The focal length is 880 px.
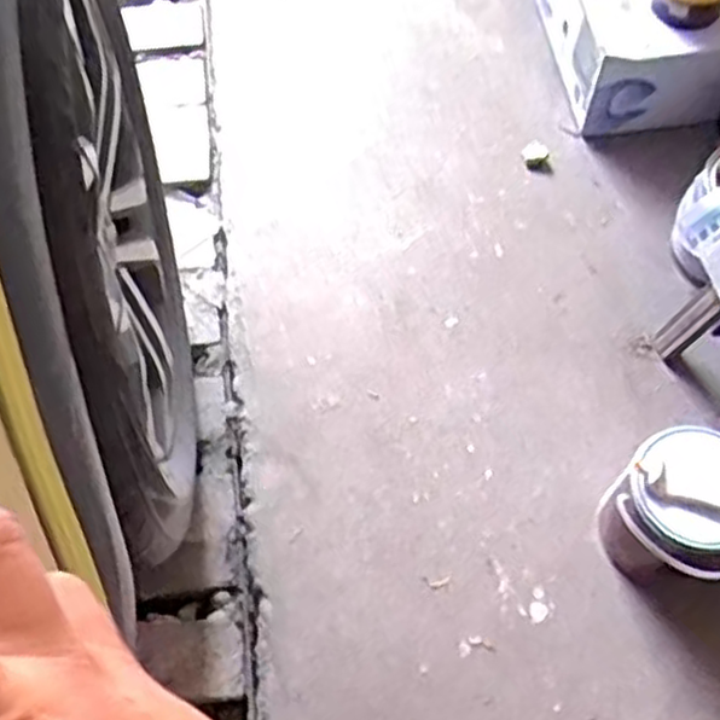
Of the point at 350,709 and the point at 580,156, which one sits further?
the point at 580,156

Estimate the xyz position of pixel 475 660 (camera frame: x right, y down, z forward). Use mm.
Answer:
(143, 371, 1057)

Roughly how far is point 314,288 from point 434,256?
19.5cm

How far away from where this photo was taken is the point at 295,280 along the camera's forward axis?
1.338 metres

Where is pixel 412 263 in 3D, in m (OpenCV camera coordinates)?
(0.081, -0.145, 1.360)

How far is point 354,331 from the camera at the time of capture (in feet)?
4.252

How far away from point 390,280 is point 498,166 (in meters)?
0.283

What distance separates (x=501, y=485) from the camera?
1.178m

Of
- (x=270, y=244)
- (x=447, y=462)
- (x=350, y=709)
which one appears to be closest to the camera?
(x=350, y=709)

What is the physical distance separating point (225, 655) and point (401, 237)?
68.2 cm

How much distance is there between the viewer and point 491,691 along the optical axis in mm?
1045

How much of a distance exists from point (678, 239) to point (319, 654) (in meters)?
0.773

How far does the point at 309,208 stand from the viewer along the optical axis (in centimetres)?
142.7

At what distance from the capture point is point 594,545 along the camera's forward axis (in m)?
1.128

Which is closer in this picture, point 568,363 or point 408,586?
point 408,586

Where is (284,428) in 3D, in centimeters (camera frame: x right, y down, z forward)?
(-10.5, 9.6, 121.5)

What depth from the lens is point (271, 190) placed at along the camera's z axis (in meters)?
1.449

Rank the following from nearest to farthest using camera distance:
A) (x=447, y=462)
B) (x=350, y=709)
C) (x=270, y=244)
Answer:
1. (x=350, y=709)
2. (x=447, y=462)
3. (x=270, y=244)

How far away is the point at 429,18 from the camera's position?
1.594 meters

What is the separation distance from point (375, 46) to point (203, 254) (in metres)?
0.512

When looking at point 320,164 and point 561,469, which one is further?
point 320,164

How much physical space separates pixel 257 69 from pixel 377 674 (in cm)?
106.0

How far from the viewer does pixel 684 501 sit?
38.61 inches
